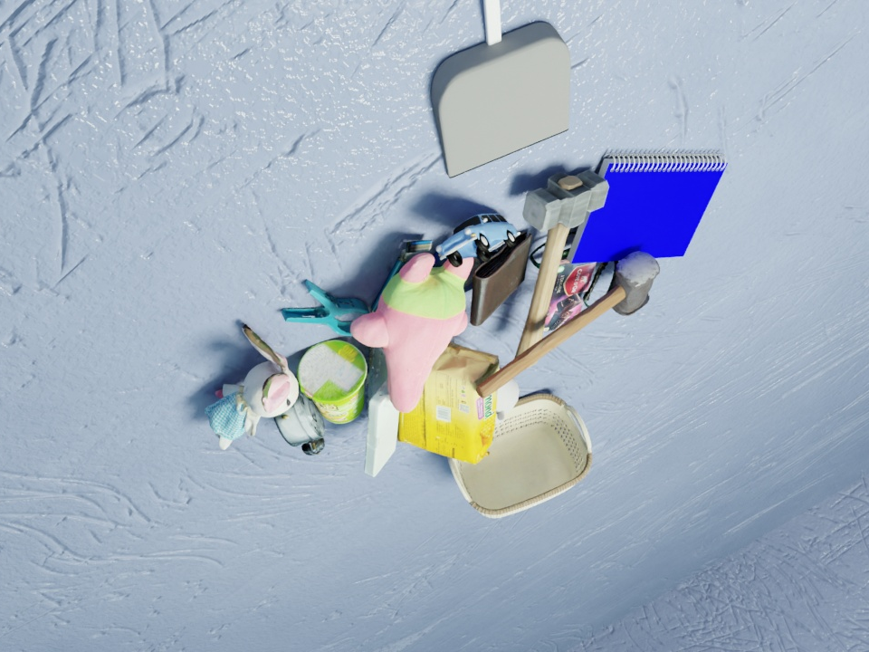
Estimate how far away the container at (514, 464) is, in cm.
149.8
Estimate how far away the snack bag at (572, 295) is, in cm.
129.7
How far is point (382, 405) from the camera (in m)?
1.214
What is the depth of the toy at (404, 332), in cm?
111.6
